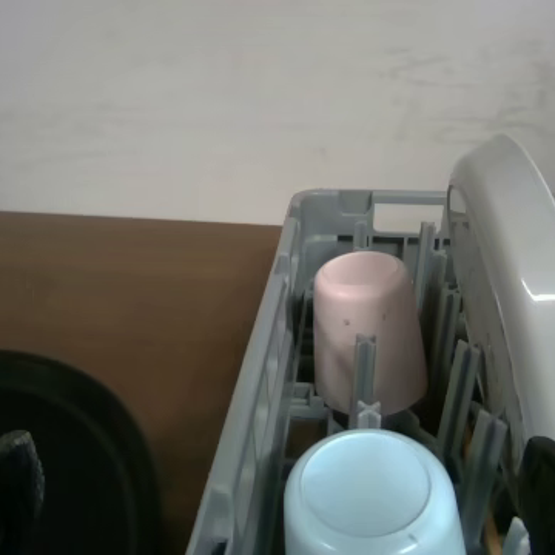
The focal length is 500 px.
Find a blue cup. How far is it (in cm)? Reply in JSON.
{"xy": [373, 494], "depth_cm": 16.4}
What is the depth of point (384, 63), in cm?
52.6
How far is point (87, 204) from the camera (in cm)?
67.8
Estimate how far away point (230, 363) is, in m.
0.40
